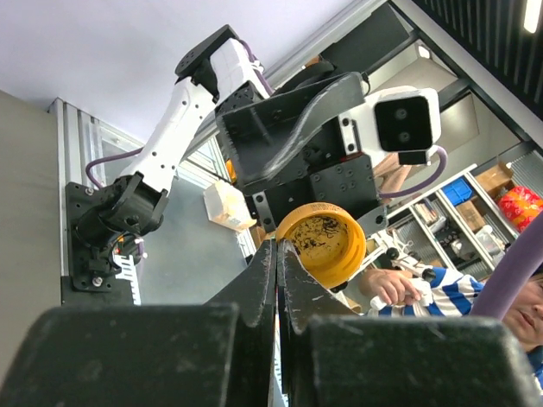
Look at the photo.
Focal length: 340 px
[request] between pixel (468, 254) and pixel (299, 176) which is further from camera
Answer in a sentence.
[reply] Of pixel (468, 254) and pixel (299, 176), the camera is farther from pixel (468, 254).
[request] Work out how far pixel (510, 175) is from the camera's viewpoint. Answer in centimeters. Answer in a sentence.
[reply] The distance from the camera to pixel (510, 175) is 310.7 centimetres.
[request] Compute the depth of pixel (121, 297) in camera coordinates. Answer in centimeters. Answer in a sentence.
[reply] The distance between the camera and pixel (121, 297) comes out to 53.5 centimetres.
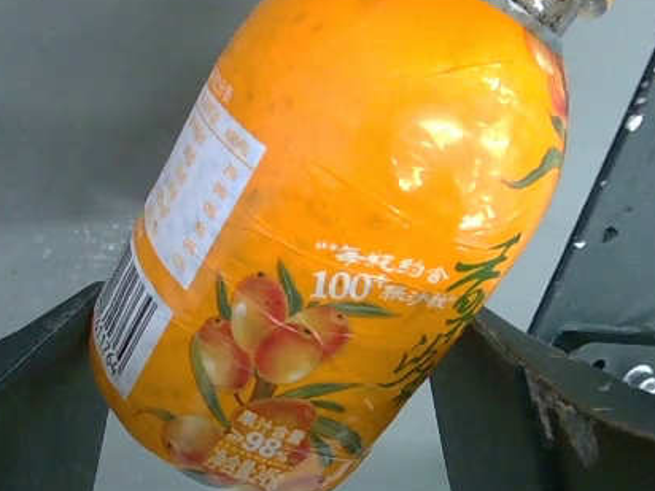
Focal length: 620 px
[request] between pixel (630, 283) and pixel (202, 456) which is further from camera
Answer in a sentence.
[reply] Of pixel (630, 283) and pixel (202, 456), the camera is farther from pixel (630, 283).
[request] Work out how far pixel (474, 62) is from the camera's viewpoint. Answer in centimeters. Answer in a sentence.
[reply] The distance from the camera to pixel (474, 62) is 8.6 centimetres.
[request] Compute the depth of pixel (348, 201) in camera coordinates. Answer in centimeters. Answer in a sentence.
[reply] The distance between the camera and pixel (348, 201) comes out to 8.7 centimetres.
